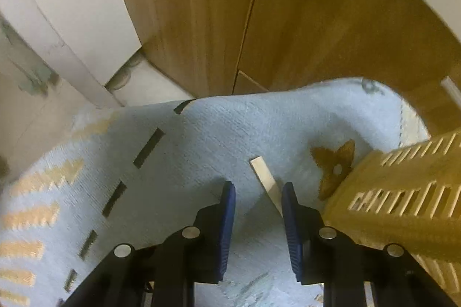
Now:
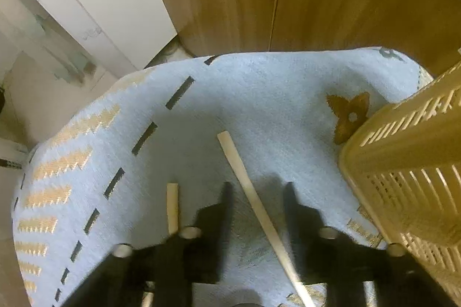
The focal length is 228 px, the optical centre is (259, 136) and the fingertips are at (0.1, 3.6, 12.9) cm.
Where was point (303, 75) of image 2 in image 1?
[286, 129]
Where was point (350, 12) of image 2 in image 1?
[330, 38]
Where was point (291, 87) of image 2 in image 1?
[272, 143]
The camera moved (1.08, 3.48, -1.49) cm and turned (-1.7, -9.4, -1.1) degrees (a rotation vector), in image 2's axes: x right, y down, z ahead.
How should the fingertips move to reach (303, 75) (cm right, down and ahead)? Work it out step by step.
In image 1: (286, 129)
Lens distortion: small
With the camera's turn undone = (286, 129) rotated by (1.7, 9.4, 1.1) degrees = (325, 123)
Disparity in y = 123 - 75 = 48 px
Pixels from centre = 123 - 136 = -13 px
Depth = (focal length * move down - pixels from centre * move ahead) / disparity = (228 * 3.48 - (-13) * (-1.49)) / 48 = (793.44 - 19.37) / 48 = 774.07 / 48 = 16.1 cm
Right of the camera ~ 3.3 cm
Down from the camera ~ -4.5 cm
Offset = (right, down, depth) - fingertips = (3.3, -4.5, 16.1) - (0.1, 3.6, 12.9) = (3.2, -8.1, 3.2) cm
If I closed now, would that point be between the fingertips? no
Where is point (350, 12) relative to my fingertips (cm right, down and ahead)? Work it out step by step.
In image 1: (330, 38)
Lens distortion: too large to triangulate
Depth by eye ~ 23.3 cm
Right of the camera ~ 11.3 cm
Down from the camera ~ -15.3 cm
Offset = (right, down, depth) - fingertips = (11.3, -15.3, 23.3) - (0.1, 3.6, 12.9) = (11.2, -18.9, 10.4) cm
If I closed now, would that point be between the fingertips? no
